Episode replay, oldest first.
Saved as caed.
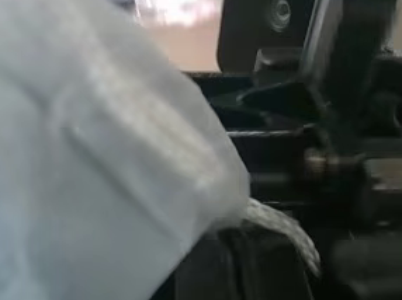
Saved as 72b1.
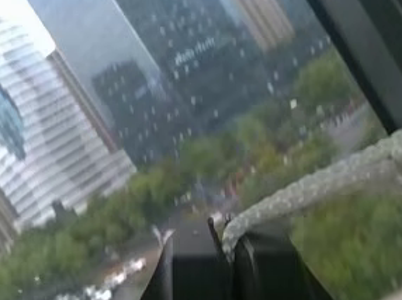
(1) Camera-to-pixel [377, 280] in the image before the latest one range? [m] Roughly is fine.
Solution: 0.08m
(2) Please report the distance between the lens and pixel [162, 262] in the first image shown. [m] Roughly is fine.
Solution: 0.07m
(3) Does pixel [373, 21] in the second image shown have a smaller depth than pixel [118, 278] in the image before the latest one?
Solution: No
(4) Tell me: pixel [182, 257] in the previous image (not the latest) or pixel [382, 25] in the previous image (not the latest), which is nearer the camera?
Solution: Pixel [182, 257] in the previous image (not the latest)
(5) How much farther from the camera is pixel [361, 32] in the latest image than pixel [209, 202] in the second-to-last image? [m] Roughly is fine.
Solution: 0.83m
